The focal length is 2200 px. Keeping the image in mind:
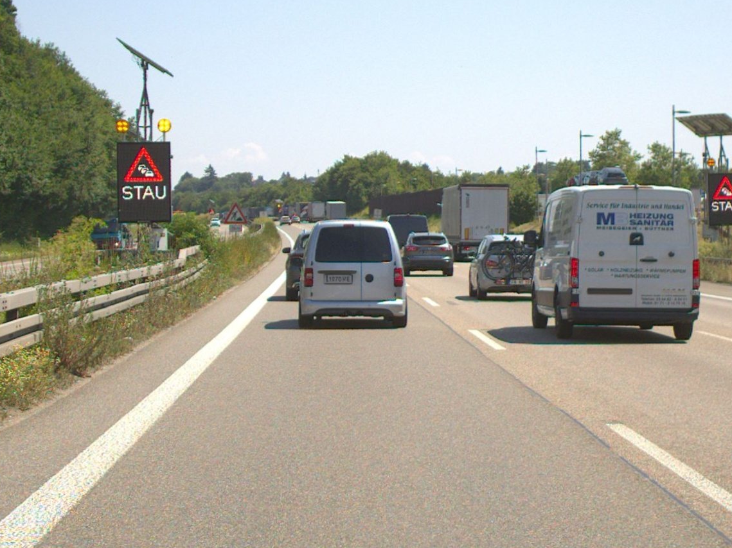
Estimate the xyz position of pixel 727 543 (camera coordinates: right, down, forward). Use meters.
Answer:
(1.79, 1.33, 10.95)

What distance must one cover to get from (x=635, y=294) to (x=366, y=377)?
8.62m

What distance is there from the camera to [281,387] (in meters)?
21.5

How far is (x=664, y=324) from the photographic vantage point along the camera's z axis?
3097 centimetres

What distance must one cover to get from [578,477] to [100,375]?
400 inches

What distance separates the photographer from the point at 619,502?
41.3 feet

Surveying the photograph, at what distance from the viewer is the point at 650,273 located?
30.9m

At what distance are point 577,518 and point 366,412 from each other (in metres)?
6.92

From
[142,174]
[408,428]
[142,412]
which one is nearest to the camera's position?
[408,428]

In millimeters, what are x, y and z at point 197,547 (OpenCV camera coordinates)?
(-838, 1350, 10952)

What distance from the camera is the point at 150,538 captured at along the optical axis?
11.0m

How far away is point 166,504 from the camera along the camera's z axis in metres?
12.4

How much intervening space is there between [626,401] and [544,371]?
4.42m

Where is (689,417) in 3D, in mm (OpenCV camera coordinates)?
(2706, 1198, 18450)

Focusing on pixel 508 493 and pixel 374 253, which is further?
pixel 374 253

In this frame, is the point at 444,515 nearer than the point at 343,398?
Yes

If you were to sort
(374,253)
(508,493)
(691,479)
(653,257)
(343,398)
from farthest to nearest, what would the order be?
(374,253)
(653,257)
(343,398)
(691,479)
(508,493)

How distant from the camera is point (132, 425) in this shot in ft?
56.7

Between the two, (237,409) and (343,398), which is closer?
(237,409)

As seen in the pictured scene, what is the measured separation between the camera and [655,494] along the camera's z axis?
1294 centimetres

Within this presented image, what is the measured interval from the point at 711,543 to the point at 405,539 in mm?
1521

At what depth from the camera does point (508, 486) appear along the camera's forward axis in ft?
43.8

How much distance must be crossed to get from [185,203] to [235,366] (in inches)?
1255
